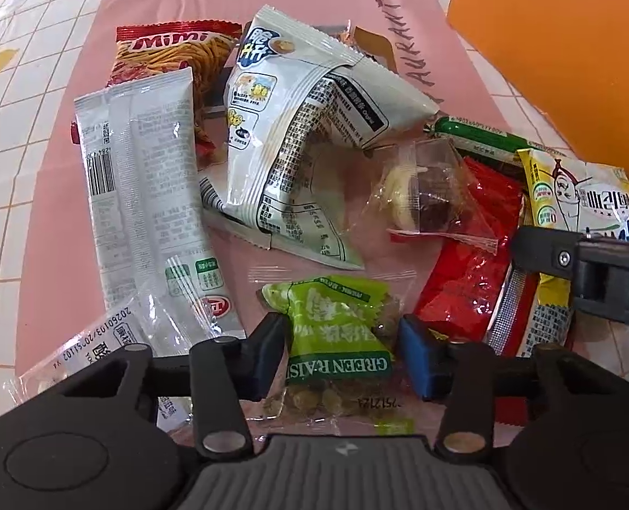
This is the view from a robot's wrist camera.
Is the distance from the camera to the point at [220, 377] smaller than the distance from the camera to the point at [318, 9]? -> yes
Length of the straight line joining the point at [220, 377] and the point at [318, 9]? -> 274 mm
quick check: the point at [109, 281] or the point at [105, 15] closer to cam? -> the point at [109, 281]
Is the point at [421, 128] in excess of 360 mm from the lens? -> no
Which is further into the scene, the point at [557, 332] or the point at [529, 449]? -> the point at [557, 332]
